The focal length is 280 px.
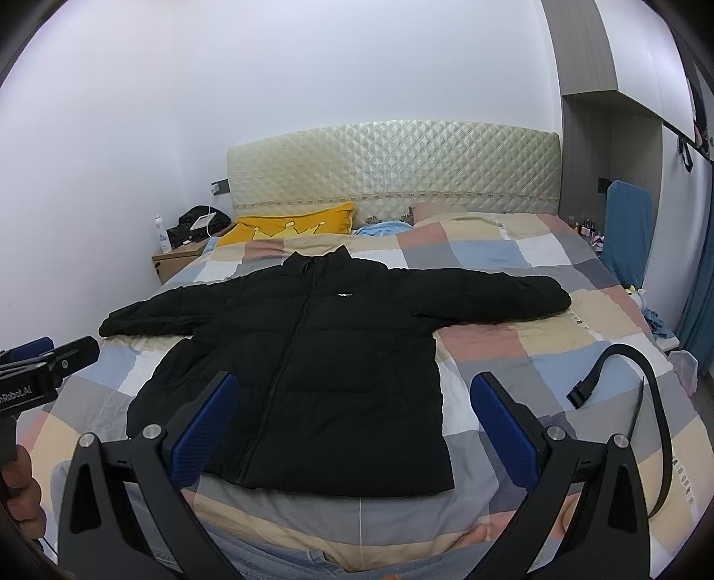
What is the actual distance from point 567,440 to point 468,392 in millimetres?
416

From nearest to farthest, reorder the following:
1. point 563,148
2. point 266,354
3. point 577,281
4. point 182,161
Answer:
1. point 266,354
2. point 577,281
3. point 563,148
4. point 182,161

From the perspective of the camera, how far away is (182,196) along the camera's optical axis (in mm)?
1497

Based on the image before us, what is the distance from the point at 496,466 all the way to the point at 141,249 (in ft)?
5.75

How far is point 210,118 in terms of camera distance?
1.22 meters

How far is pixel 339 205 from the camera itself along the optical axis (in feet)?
4.10

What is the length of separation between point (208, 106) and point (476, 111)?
4.912ft

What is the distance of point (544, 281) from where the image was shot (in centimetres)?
60.2

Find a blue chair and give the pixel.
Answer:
(625, 228)

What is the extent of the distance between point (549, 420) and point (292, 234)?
3.442ft

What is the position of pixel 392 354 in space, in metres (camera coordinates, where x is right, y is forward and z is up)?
(0.068, 0.486, -0.108)

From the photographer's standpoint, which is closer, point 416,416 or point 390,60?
point 416,416

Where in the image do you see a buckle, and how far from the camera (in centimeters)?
[581,392], 35.0 centimeters

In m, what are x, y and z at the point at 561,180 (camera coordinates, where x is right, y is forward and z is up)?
(1.056, 1.017, 0.580)

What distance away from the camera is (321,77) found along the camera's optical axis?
41.63 inches

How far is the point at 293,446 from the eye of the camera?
1.033ft

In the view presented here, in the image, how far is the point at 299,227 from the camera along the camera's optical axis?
1137mm

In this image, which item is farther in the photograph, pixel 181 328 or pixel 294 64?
pixel 294 64

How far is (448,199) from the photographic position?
1.18 meters
